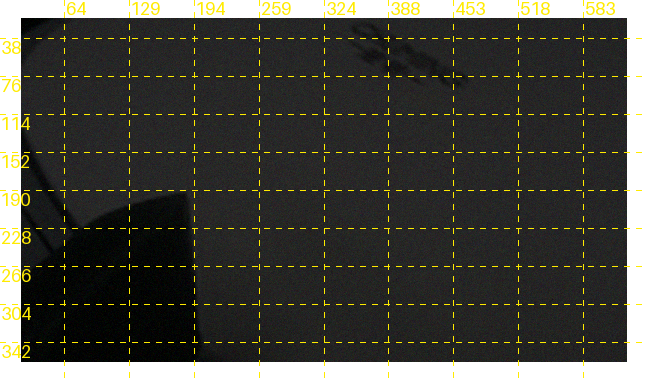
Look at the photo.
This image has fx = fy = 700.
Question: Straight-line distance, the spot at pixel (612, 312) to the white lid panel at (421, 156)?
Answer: Approximately 4.8 cm.

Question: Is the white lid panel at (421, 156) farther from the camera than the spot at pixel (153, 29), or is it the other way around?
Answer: The spot at pixel (153, 29) is deeper.

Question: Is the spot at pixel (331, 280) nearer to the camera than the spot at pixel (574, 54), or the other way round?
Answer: The spot at pixel (331, 280) is closer to the camera.

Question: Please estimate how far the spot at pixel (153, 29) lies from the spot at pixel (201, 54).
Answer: roughly 2.0 cm

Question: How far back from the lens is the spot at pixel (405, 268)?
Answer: It's about 11.5 cm away.

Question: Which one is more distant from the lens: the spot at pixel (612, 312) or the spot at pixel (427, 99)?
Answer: The farther one is the spot at pixel (427, 99).

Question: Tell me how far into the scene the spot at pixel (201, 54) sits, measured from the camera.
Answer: 17.1 cm from the camera.

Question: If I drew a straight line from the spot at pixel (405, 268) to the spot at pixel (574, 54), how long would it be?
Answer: My estimate is 7.9 cm.

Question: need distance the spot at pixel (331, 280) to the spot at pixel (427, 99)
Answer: Just about 5.4 cm.

